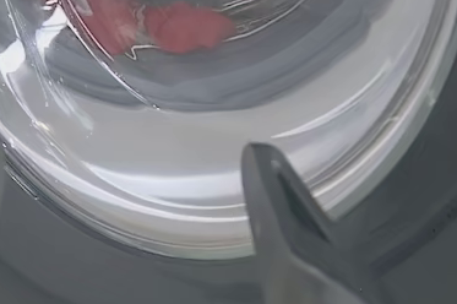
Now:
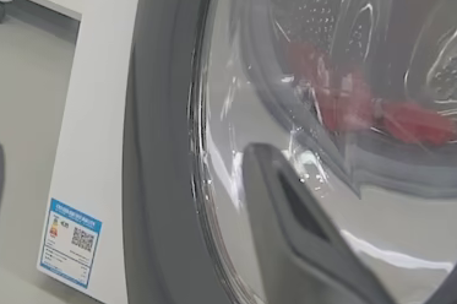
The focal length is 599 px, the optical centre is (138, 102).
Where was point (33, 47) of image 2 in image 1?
out of view
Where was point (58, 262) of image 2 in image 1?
out of view
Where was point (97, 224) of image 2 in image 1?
out of view
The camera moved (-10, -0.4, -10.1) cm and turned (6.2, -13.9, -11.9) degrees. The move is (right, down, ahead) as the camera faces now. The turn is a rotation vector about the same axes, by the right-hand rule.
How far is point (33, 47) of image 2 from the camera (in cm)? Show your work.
Match in image 1: out of view, so can't triangulate
Depth by eye ≈ 127.5 cm
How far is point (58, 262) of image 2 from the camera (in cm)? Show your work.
Match in image 1: out of view, so can't triangulate
Depth by eye ≈ 69.1 cm
